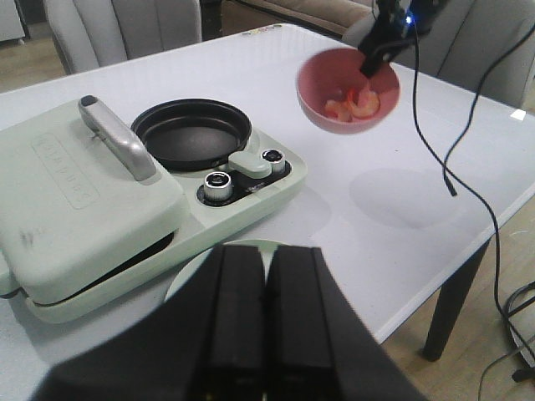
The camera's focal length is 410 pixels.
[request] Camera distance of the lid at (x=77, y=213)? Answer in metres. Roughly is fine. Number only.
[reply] 0.40
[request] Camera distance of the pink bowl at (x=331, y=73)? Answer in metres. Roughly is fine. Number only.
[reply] 0.54
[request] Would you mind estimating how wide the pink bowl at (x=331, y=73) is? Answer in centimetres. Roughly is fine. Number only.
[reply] 12
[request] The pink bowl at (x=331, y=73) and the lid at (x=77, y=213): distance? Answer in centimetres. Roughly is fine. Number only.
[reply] 35
